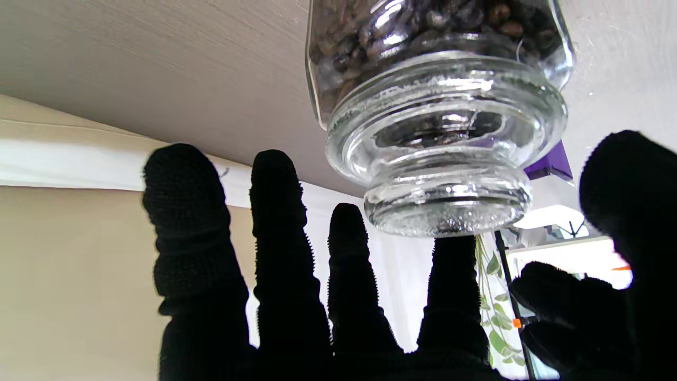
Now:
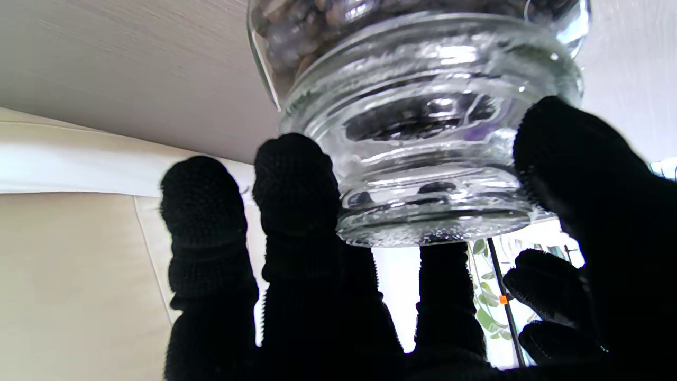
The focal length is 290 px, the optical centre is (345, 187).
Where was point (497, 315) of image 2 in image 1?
[510, 339]
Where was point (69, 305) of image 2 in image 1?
[111, 291]
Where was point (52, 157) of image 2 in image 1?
[107, 159]
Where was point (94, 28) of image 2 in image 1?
[160, 50]
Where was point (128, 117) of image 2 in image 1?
[174, 126]
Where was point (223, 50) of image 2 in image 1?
[264, 70]
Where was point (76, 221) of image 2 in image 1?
[122, 217]
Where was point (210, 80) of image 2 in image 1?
[249, 95]
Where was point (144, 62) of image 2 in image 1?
[195, 79]
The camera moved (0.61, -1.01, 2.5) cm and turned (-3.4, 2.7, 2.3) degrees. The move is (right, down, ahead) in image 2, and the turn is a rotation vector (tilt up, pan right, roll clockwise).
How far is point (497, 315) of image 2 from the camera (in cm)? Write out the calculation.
Same point in image 1: (510, 339)
Lens distortion: small
With the camera's turn undone = (510, 339) rotated by (3.4, -2.7, -2.3) degrees = (493, 308)
Shift in y = 308 − 315 = -7 px, too small to triangulate
Estimated depth ≈ 82.0 cm
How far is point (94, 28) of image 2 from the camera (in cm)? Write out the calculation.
Same point in image 1: (160, 50)
Lens distortion: small
With the camera's turn undone = (160, 50) rotated by (3.4, -2.7, -2.3) degrees = (128, 32)
Shift in x = 128 − 94 = 34 px
Pixels from centre = 128 − 345 = -217 px
Depth = (focal length × move right − pixels from centre × move ahead) ÷ shift = (290 × 0.61 − (-217) × 2.5) ÷ 34 = (176.9 − (-542.5)) ÷ 34 = 719.4 ÷ 34 = 21.2 cm
